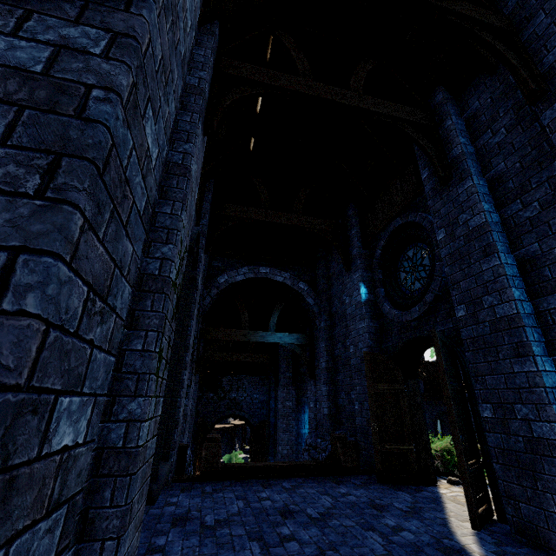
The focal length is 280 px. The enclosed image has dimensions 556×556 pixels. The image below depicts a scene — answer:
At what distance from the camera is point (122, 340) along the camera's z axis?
2449 millimetres

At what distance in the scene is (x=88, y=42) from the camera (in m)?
1.19

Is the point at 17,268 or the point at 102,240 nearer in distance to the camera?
the point at 17,268

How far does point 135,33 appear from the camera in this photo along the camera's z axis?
1.28 m

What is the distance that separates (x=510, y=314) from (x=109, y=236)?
477 cm

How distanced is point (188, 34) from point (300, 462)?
24.8ft

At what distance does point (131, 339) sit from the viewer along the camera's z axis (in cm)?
251

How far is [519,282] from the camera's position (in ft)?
13.0

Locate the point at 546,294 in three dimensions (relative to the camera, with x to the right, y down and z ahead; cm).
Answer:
(356, 21, 368)

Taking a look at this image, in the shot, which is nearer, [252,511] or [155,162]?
[155,162]

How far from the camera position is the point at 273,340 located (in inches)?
424

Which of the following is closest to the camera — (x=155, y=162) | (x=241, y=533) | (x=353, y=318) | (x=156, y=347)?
(x=155, y=162)

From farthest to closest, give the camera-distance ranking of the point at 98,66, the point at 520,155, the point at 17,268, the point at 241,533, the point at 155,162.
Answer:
the point at 520,155
the point at 241,533
the point at 155,162
the point at 98,66
the point at 17,268

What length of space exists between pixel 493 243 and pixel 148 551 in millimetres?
5942

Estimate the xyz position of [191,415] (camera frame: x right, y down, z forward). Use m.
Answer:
(-4.26, 6.79, 13.71)

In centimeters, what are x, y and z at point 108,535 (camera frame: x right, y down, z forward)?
(-121, 183, 198)

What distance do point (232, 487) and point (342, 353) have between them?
515cm

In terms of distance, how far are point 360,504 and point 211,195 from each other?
785cm

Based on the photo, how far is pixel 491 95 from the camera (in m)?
4.81

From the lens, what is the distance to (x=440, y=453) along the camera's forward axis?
22.9 ft

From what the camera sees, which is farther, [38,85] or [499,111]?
[499,111]

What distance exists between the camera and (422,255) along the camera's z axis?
648cm

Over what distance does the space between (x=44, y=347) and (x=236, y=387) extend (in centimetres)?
1834
